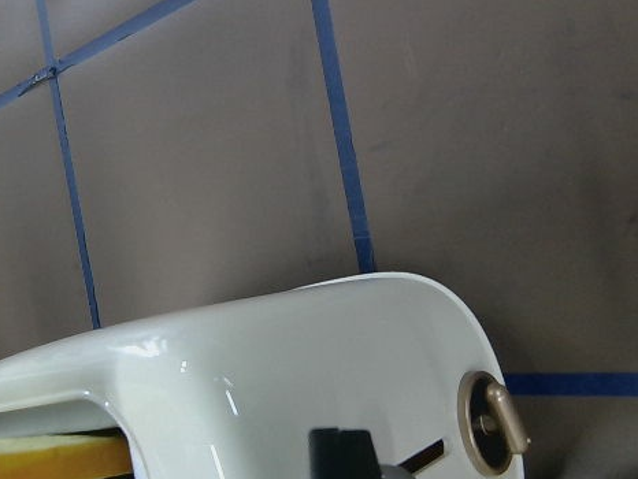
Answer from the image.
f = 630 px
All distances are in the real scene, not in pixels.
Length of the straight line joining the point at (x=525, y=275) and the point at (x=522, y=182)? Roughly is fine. Around 41 mm.
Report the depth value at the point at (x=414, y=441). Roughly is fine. That's 210 mm.
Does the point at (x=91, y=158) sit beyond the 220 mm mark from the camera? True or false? true
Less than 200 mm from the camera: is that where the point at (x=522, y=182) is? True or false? false
